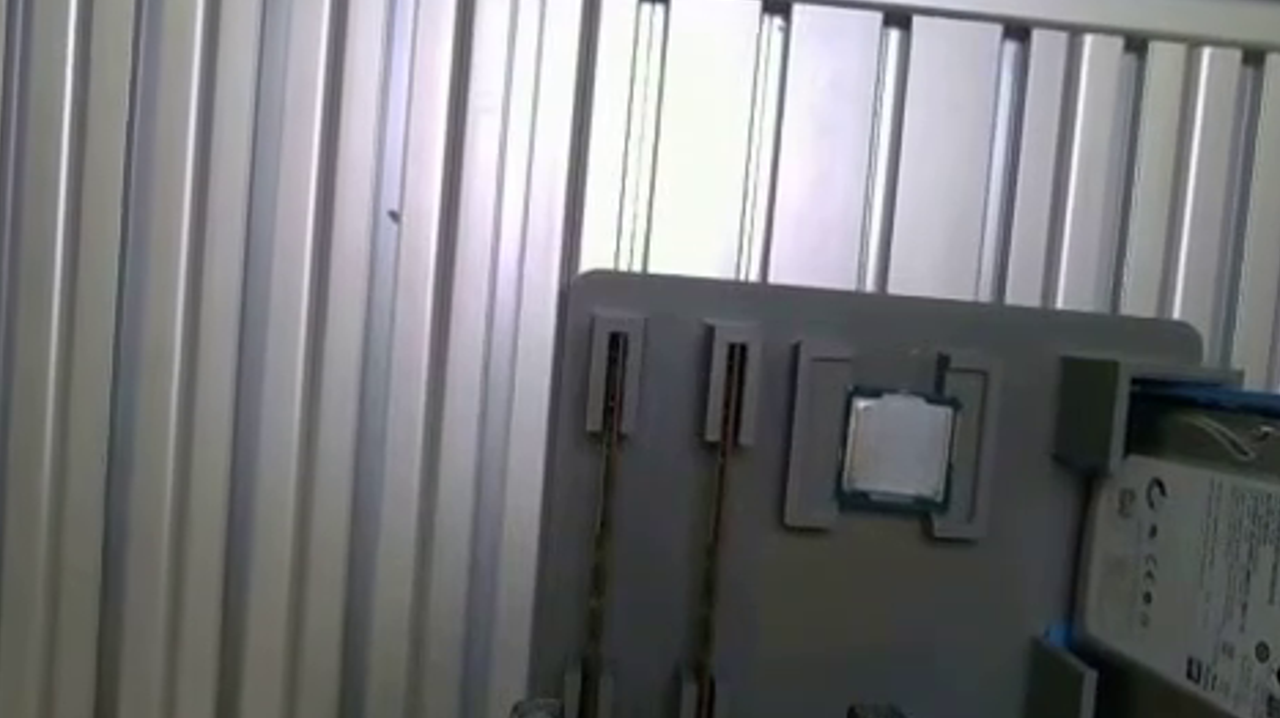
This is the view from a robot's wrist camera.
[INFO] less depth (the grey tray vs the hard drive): The hard drive
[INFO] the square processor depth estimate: 33.6 centimetres
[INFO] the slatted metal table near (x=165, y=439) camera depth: 34.7 centimetres
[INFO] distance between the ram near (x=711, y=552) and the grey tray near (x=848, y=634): 5.3 centimetres
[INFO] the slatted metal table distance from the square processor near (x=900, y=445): 23.3 centimetres
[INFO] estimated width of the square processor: 3.3 centimetres
